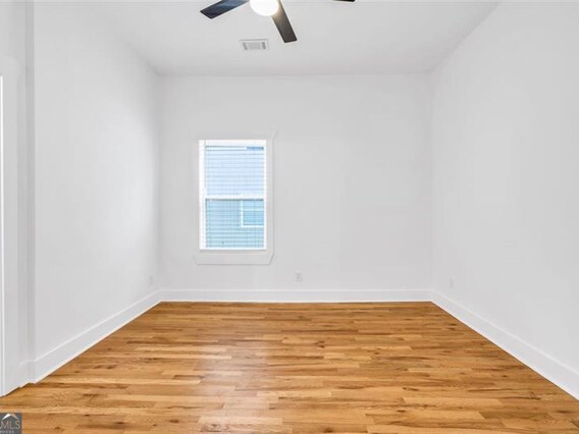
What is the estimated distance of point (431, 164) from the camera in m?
4.75

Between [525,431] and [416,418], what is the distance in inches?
21.8

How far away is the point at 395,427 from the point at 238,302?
3.03m

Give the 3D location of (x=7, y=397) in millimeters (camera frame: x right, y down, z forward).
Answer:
(-1759, 1128, 2189)

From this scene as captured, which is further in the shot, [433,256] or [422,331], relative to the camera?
[433,256]

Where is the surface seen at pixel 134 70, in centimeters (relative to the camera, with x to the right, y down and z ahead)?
(-176, -166, 400)

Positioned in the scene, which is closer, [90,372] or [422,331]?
[90,372]

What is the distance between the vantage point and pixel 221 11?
2.65 metres

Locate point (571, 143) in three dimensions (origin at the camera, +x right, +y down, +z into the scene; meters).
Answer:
(1.87, -0.49, 2.38)

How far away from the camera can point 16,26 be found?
231 cm

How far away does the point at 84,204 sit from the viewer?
3.03 m

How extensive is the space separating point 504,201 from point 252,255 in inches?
116

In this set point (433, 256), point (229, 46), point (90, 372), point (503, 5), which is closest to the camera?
point (90, 372)

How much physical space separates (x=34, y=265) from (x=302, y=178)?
10.3 ft

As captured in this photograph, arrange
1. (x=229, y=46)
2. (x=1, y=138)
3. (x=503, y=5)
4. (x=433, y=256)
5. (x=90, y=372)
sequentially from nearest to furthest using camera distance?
1. (x=1, y=138)
2. (x=90, y=372)
3. (x=503, y=5)
4. (x=229, y=46)
5. (x=433, y=256)

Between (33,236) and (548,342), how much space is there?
370 cm

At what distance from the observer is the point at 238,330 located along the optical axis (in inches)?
141

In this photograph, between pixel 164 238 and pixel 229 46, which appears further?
pixel 164 238

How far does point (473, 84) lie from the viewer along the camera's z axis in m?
3.68

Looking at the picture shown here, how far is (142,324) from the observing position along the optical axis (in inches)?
148

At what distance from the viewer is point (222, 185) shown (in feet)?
15.8

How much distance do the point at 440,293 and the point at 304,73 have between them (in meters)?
3.32

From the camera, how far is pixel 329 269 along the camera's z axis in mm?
4762
